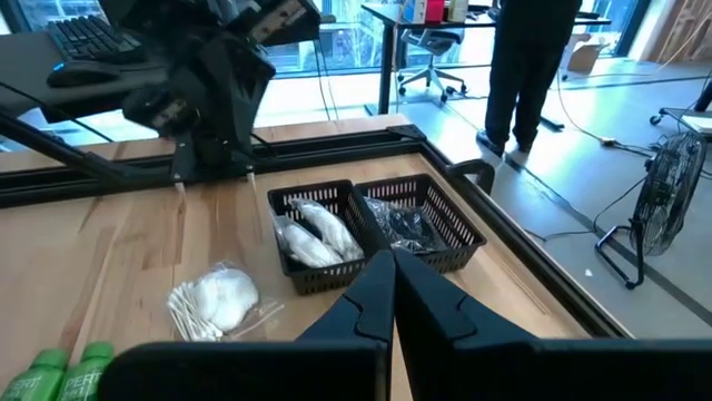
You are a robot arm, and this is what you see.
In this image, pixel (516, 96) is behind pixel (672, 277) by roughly 61 centimeters.
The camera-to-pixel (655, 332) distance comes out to 136 centimeters.
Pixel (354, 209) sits 47 centimeters from the camera.
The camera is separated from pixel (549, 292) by 42 centimeters.
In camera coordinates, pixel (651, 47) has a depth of 435 centimeters.
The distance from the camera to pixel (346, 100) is 316 centimeters.
